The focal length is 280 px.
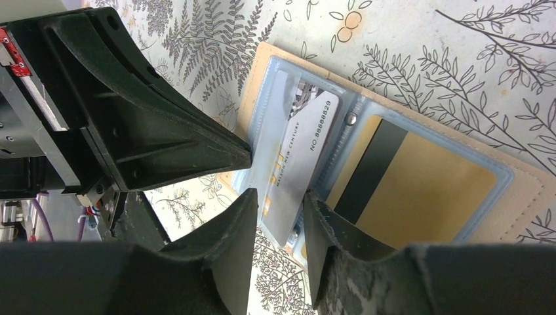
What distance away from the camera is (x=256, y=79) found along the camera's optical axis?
18.5 cm

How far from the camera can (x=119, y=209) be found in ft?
1.126

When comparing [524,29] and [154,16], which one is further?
[154,16]

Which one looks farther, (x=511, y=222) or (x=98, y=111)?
(x=98, y=111)

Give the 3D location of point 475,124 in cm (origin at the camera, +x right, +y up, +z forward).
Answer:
(7.8, 1.5, 11.3)

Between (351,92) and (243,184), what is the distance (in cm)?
9.5

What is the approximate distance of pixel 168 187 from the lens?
27.5 centimetres

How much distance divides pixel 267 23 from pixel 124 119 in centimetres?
11.0

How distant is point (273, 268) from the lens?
7.24 inches

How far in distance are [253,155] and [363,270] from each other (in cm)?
14.9

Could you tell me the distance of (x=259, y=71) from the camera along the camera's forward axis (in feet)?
0.617

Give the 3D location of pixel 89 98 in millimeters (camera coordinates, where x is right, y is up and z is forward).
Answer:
(-101, 33, 148)

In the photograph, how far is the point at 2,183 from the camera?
11.80 inches

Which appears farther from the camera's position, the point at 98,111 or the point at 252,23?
the point at 252,23

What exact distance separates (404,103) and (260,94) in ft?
0.293

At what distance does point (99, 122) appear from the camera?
0.154 meters

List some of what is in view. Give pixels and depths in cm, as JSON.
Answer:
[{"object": "greyish card", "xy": [298, 157], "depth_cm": 16.0}, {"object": "card holder", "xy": [528, 193], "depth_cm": 10.2}]

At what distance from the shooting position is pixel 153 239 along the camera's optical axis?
0.960ft
